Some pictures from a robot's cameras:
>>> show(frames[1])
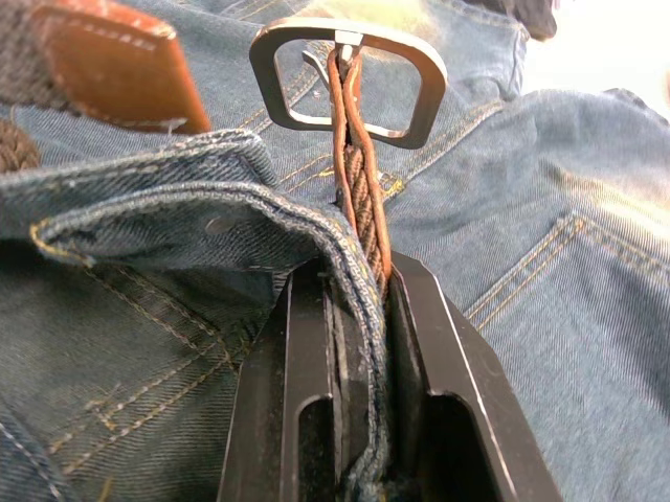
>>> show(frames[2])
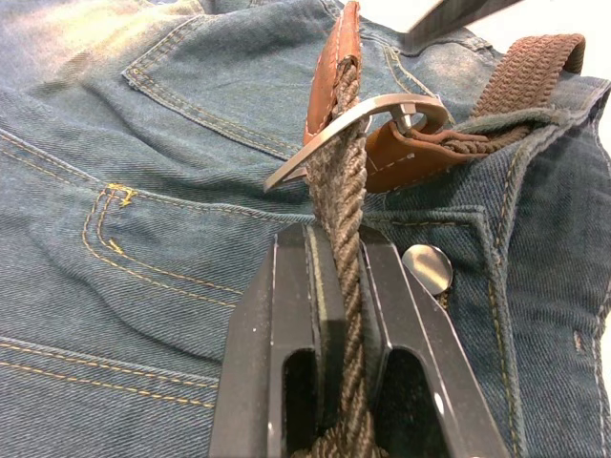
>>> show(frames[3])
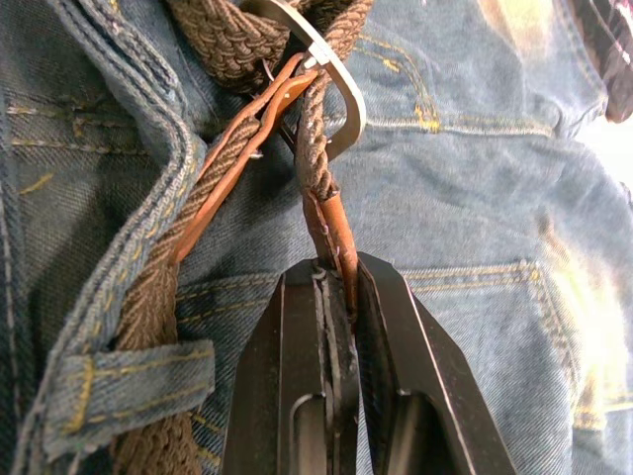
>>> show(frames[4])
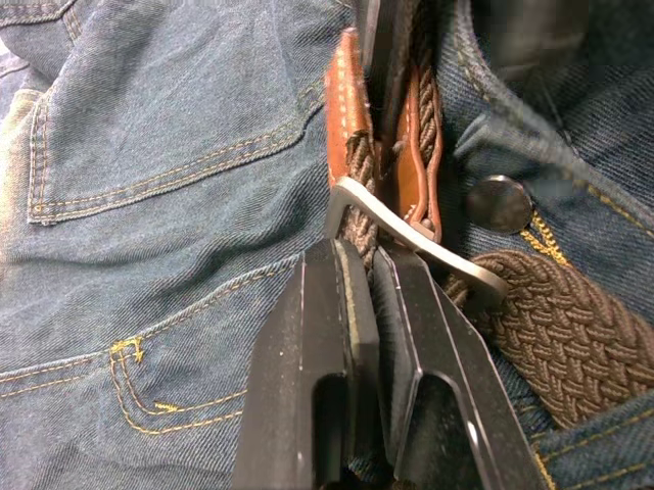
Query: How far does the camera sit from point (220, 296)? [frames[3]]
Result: 4.3 inches
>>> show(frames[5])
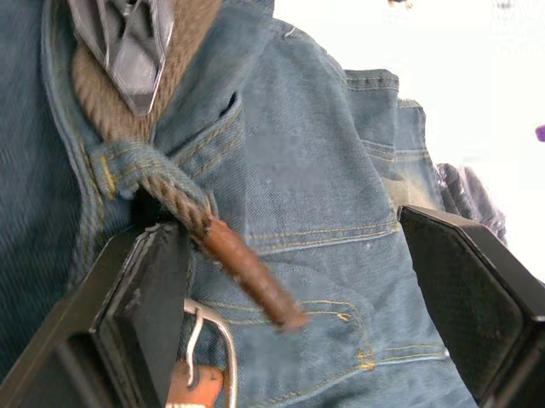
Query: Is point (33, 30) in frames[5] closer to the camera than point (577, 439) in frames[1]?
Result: Yes
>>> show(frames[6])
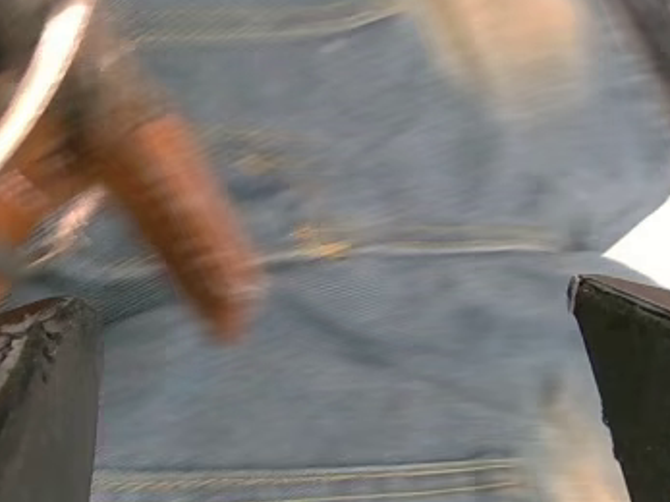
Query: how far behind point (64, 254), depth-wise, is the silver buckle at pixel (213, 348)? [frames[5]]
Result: 1.3 inches
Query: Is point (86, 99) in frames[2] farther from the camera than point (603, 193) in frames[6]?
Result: No
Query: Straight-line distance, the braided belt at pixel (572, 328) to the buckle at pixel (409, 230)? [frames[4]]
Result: 1.5 inches
